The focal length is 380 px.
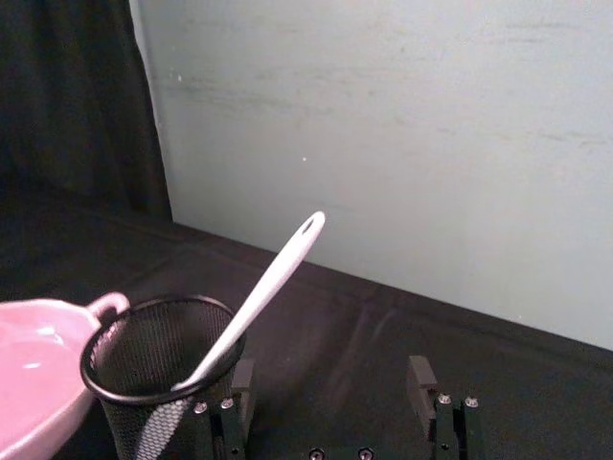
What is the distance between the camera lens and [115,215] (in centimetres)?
60.9

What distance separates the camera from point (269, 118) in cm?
78.4

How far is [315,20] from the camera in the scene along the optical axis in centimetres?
66.4

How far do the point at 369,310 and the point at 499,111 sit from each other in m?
0.405

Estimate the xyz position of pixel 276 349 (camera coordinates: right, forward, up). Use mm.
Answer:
(-28, 360, -113)

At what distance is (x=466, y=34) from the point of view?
0.567 metres

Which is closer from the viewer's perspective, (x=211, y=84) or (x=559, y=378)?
(x=559, y=378)

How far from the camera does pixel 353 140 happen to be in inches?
28.26

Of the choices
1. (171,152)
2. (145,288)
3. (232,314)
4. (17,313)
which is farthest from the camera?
(171,152)

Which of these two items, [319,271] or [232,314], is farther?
[319,271]

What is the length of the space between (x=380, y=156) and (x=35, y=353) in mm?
590

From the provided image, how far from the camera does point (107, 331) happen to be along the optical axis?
229 mm

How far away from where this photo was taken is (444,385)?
0.320m

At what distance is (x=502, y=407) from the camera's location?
30.0 cm

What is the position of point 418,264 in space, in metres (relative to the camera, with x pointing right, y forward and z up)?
(0.227, 0.764, -0.069)

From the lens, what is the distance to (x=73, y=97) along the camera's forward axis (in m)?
0.824

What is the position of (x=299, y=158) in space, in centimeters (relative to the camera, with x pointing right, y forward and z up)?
(-1.4, 78.9, 15.1)

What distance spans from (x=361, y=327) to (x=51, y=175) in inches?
32.58

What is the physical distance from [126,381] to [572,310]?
2.378 ft

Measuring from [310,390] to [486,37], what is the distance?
55.4cm

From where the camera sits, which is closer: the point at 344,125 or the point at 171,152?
the point at 344,125

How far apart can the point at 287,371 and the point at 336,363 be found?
4.5 cm

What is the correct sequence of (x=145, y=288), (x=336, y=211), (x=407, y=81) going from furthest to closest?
1. (x=336, y=211)
2. (x=407, y=81)
3. (x=145, y=288)
